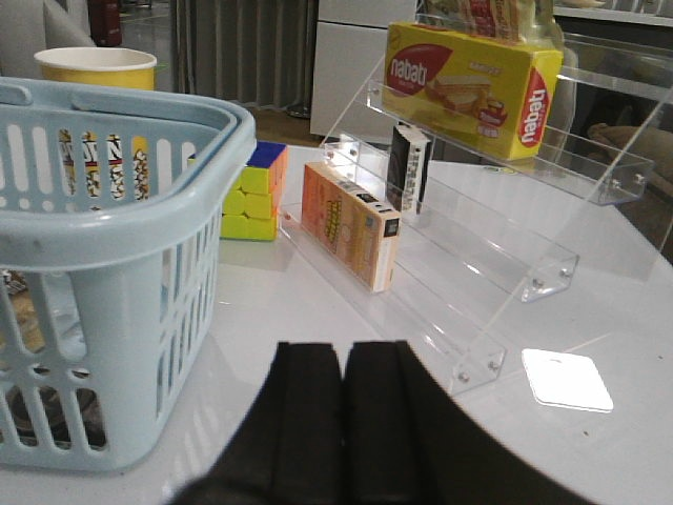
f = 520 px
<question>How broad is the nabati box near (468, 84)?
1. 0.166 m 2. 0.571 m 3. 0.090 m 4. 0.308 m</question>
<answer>3</answer>
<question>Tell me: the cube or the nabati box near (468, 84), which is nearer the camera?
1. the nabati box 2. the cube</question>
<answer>1</answer>
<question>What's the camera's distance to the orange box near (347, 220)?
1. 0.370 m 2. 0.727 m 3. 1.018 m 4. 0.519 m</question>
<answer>4</answer>
